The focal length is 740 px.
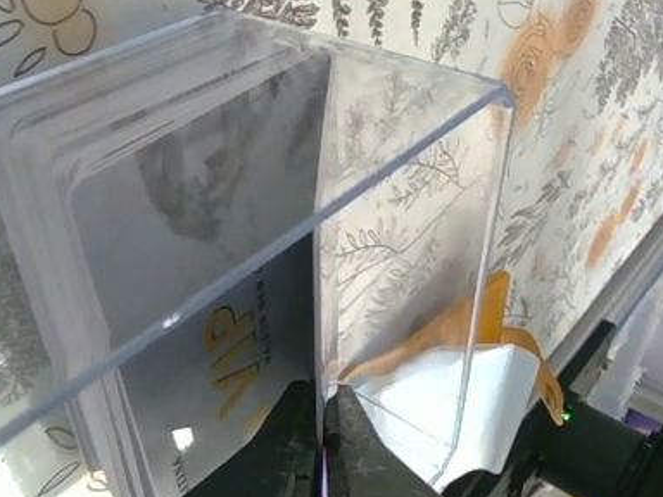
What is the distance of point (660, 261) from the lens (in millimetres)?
655

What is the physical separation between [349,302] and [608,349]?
412 mm

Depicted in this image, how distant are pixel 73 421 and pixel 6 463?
1.5 centimetres

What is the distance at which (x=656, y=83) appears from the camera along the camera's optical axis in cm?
42.3

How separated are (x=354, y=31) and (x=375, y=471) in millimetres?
122

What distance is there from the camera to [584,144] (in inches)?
14.35

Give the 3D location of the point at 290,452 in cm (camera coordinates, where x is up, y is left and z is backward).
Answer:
(-2.9, 0.6, -10.2)

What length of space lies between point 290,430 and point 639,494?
42.2 cm

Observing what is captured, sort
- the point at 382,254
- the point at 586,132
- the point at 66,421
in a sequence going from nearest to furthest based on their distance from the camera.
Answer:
the point at 66,421
the point at 382,254
the point at 586,132

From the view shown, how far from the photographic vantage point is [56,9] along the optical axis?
0.397 feet

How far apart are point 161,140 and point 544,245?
0.298 m

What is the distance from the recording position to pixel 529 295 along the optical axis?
0.391 meters

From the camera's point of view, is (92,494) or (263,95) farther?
(92,494)

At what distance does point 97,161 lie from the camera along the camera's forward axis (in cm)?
10.2

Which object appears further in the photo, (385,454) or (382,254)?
(382,254)

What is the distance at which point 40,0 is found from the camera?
0.118 meters

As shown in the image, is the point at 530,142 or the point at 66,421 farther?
the point at 530,142

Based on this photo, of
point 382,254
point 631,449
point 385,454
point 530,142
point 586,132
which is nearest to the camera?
point 385,454

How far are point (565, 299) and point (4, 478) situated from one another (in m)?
0.369

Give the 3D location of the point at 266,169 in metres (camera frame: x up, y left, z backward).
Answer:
(0.012, 0.010, -0.121)

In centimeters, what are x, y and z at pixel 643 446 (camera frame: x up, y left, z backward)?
(-13.0, -20.5, -47.8)

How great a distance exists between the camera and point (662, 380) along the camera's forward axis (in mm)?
844

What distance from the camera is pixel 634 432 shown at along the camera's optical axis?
1.604ft
